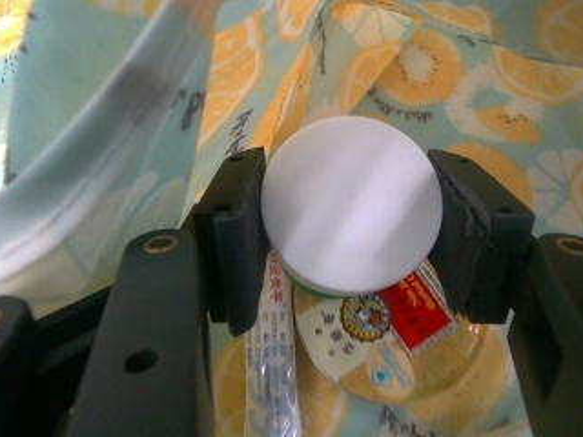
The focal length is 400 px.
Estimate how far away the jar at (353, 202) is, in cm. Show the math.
True size ≈ 3.8 cm
Edges: (271, 243), (431, 164)
Apparent size = √((431 − 271)² + (243 − 164)²) = 178 px
Depth = focal length × true size ÷ apparent size = 400 × 3.8 ÷ 178 = 8.5 cm
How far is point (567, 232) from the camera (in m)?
0.170
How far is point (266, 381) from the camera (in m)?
0.136
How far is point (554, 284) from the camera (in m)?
0.064
